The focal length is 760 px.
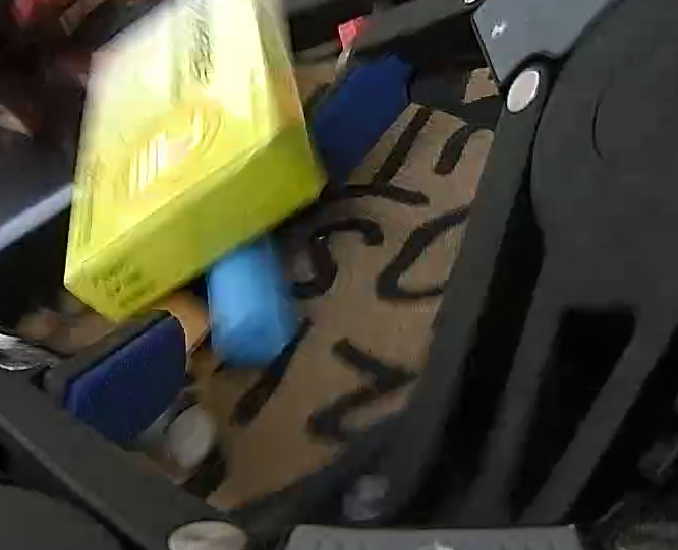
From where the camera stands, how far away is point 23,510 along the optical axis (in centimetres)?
6.8

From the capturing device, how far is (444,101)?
0.886 ft

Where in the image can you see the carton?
[194,144]

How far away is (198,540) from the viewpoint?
68 mm

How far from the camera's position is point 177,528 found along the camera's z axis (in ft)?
0.230

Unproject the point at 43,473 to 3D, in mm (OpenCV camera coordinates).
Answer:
(-35, 24, 82)

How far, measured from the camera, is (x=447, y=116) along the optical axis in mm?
265

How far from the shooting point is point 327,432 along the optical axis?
0.192m

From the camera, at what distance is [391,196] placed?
9.78 inches

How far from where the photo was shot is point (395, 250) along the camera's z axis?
23.1 centimetres
